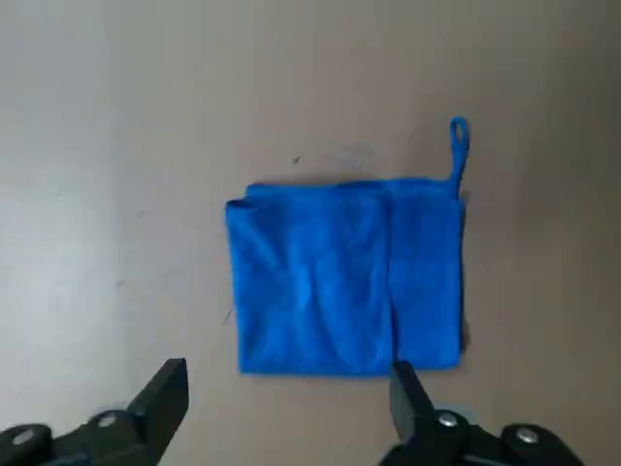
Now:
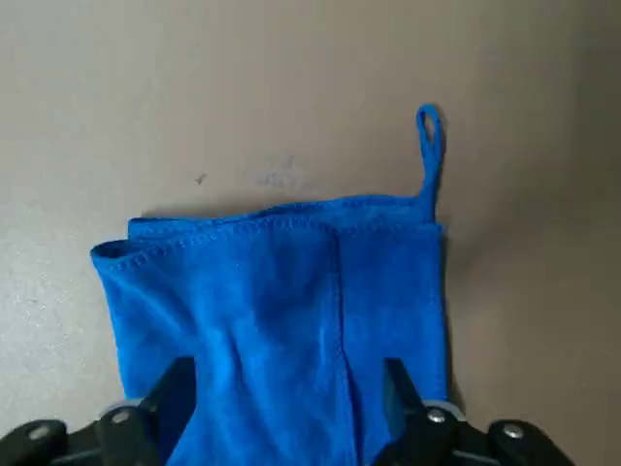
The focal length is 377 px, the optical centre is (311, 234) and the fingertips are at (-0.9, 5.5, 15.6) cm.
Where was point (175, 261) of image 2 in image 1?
[278, 216]
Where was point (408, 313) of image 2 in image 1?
[433, 262]
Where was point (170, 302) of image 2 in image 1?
[272, 244]
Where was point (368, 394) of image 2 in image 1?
[403, 320]
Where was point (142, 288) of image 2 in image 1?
[254, 233]
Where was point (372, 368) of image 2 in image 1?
[407, 301]
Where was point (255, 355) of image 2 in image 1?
[327, 286]
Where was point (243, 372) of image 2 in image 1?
[317, 297]
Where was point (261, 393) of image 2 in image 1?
[329, 313]
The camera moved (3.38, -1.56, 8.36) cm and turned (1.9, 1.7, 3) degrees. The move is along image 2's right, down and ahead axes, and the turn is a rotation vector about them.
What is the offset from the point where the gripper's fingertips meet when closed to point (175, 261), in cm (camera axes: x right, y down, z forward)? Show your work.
In image 1: (278, 216)
Lens distortion: small
With the camera's turn undone = (278, 216) rotated by (-1.9, -1.7, -3) degrees = (266, 231)
Shift in x = 266 - 175 = 91 px
Pixels from centre = 266 - 311 = -45 px
Depth = (focal length * move right - pixels from centre * move ahead) / shift = (377 * 3.38 - (-45) * 8.36) / 91 = (1274.26 - (-376.2)) / 91 = 1650.46 / 91 = 18.1 cm
Right of the camera = (x - centre x) * depth / focal length = (175 - 311) * 18.1 / 377 = -6.5 cm
Down from the camera = (y - centre y) * depth / focal length = (261 - 234) * 18.1 / 377 = 1.3 cm
Offset = (right, down, depth) - fingertips = (-6.5, 1.3, 18.1) - (-0.9, 5.5, 15.6) = (-5.6, -4.2, 2.5) cm
Would closing now pinch that exact spot? no
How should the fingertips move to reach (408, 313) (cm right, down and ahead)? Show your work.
In image 1: (433, 262)
Lens distortion: small
With the camera's turn undone = (433, 262) rotated by (-1.9, -1.7, -3) degrees = (423, 268)
Shift in y = 268 - 313 = -45 px
Pixels from centre = 268 - 234 = 34 px
Depth = (focal length * move down - pixels from centre * move ahead) / shift = (377 * (-1.56) - 34 * 8.36) / (-45) = (-588.12 - 284.24) / (-45) = -872.36 / (-45) = 19.4 cm
Right of the camera = (x - centre x) * depth / focal length = (408 - 311) * 19.4 / 377 = 5.0 cm
Down from the camera = (y - centre y) * depth / focal length = (313 - 234) * 19.4 / 377 = 4.1 cm
Offset = (right, down, depth) - fingertips = (5.0, 4.1, 19.4) - (-0.9, 5.5, 15.6) = (5.9, -1.4, 3.8) cm
Would closing now pinch that exact spot? no
